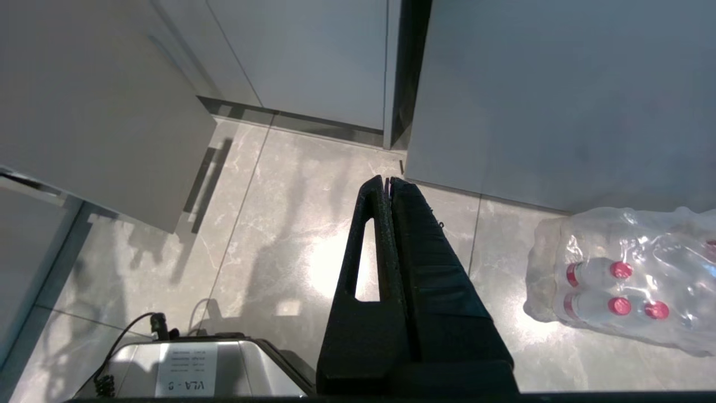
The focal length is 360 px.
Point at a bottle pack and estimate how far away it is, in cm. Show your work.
Position in the image: (626, 280)
Edges: (619, 209), (619, 336)
Apparent size = 336 - 209 = 127 px
True size ≈ 25.2 cm
Depth = focal length · true size / apparent size = 360 · 25.2 / 127 = 71.4 cm
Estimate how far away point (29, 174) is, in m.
0.512
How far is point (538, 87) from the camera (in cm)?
50.5
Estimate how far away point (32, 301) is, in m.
0.882
